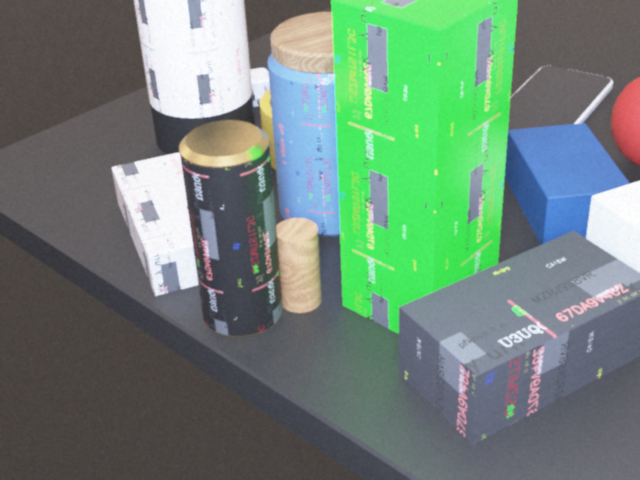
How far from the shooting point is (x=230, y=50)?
2.568ft

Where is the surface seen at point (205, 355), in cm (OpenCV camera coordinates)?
(-7.4, 7.5, 63.2)

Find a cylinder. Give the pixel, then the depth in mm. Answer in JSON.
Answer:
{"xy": [299, 264], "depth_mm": 624}

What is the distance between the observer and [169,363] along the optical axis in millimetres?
2028

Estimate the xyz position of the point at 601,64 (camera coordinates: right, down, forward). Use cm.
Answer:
(27.4, -17.1, 94.6)

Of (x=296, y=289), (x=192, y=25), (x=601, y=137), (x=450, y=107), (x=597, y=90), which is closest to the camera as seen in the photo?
(x=450, y=107)

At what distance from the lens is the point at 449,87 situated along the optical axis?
0.52 m

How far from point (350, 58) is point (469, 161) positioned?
91 mm

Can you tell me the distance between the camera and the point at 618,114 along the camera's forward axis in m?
0.76

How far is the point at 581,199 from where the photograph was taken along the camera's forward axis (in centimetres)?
67.5

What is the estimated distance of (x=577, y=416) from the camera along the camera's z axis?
557 mm

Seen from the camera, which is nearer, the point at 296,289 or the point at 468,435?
the point at 468,435

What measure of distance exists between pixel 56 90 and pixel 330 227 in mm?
2642

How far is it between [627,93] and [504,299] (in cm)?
27.4

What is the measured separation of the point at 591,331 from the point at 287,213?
0.26 m

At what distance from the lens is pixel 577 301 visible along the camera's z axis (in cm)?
55.9

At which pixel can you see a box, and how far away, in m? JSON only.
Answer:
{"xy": [558, 176], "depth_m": 0.694}

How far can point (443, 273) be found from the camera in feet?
1.92

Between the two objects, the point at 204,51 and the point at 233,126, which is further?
the point at 204,51
